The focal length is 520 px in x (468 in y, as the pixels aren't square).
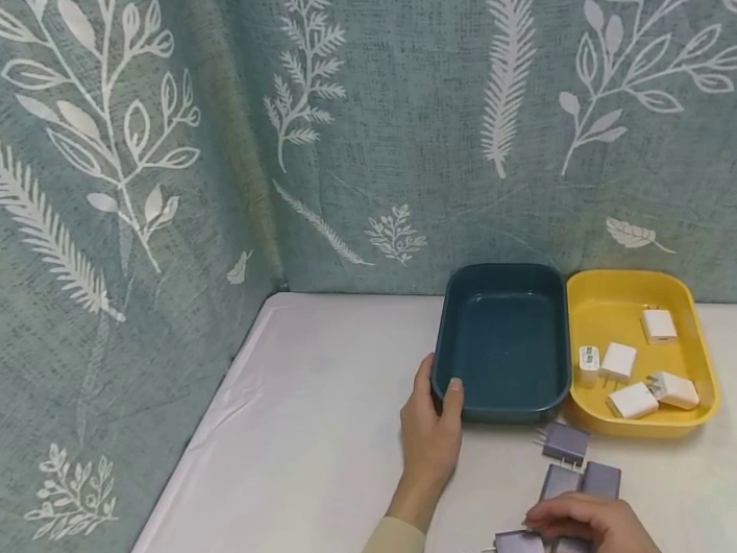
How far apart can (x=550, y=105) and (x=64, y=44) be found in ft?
1.324

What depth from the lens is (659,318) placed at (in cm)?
64.3

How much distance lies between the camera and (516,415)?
2.011 ft

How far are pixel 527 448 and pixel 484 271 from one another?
275 mm

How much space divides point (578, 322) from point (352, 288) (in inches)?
13.23

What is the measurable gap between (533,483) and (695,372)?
0.255 metres

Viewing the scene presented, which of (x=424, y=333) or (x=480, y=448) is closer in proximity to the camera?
(x=480, y=448)

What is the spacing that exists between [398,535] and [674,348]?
1.354ft

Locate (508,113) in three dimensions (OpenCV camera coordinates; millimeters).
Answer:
(135, -177, 477)

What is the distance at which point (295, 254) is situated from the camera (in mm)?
753

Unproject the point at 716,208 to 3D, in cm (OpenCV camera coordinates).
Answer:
(39.3, -8.3, 52.2)

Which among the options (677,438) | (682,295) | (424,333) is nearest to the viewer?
(677,438)

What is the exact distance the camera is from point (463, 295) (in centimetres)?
73.9

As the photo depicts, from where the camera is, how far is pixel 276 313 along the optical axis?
80.6 cm

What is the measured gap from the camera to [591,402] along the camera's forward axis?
1.978 feet

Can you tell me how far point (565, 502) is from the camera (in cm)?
46.1

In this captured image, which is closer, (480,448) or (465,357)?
(480,448)

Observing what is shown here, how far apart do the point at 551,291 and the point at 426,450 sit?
0.995ft

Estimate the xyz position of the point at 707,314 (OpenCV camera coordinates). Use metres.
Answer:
(0.470, 0.063, 0.657)

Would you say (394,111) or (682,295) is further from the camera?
(682,295)

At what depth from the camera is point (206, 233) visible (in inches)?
23.06

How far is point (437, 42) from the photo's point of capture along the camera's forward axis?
1.403 ft

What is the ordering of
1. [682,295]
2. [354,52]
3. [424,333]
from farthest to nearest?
[424,333] > [682,295] > [354,52]
